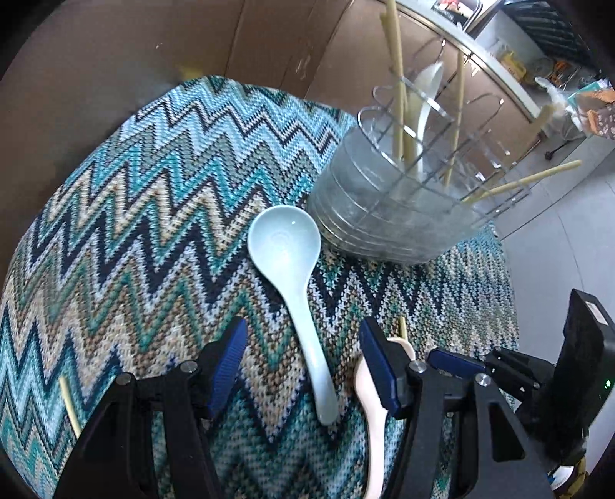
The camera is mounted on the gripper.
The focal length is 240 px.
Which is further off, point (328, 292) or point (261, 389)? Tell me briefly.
point (328, 292)

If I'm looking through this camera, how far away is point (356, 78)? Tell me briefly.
It's about 697 mm away.

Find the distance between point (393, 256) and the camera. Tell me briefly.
It's roughly 193 mm from the lens.

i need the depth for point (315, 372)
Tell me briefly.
Depth: 133 mm.

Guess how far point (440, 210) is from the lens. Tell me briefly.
132 mm, roughly.

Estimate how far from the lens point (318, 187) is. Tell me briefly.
177 mm, roughly.

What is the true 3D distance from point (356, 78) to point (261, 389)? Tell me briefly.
Looks like 990 mm.

